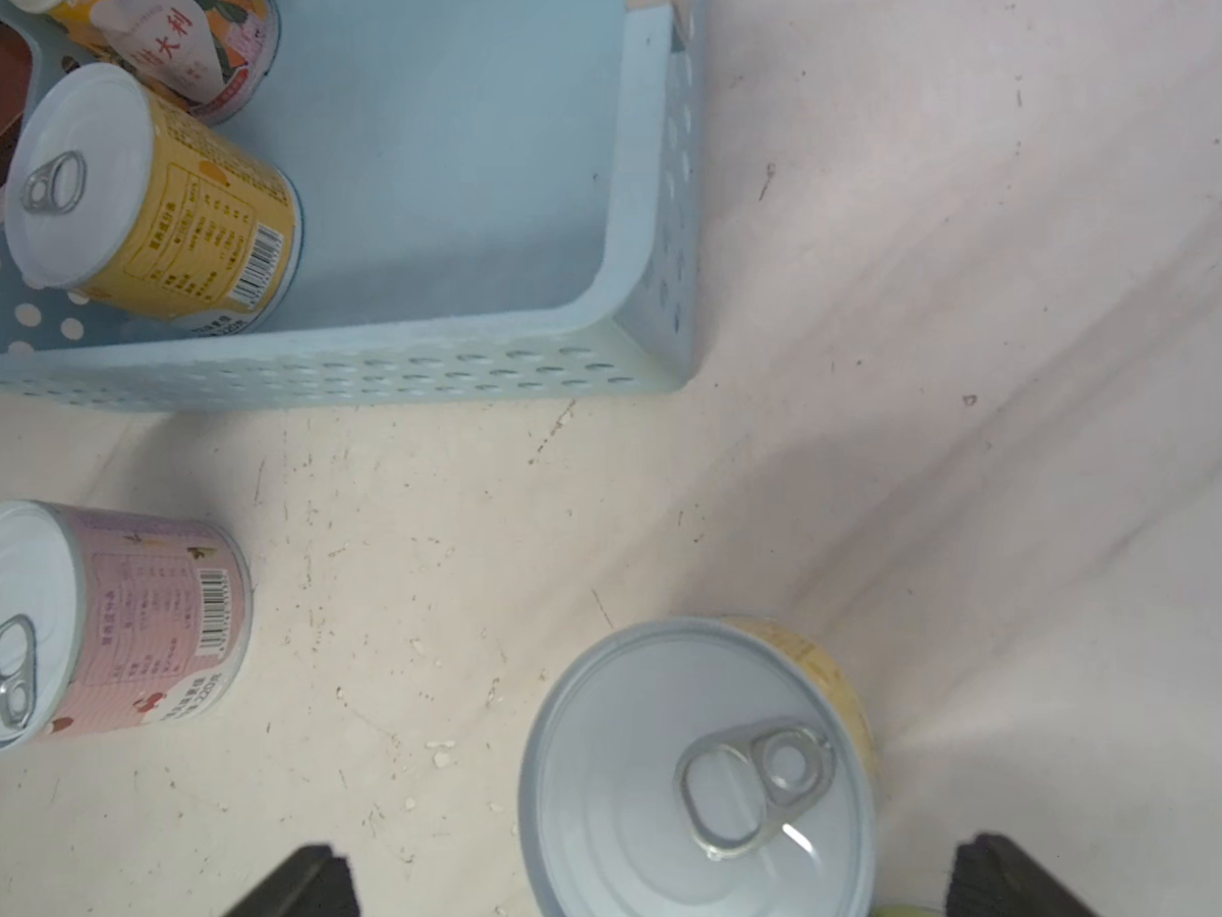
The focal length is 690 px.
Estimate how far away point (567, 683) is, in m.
0.15
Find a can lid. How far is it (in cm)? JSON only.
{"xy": [692, 777], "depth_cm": 14.3}
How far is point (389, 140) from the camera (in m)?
0.28
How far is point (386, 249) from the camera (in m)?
0.27
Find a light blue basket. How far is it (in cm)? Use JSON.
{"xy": [476, 111], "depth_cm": 26.3}
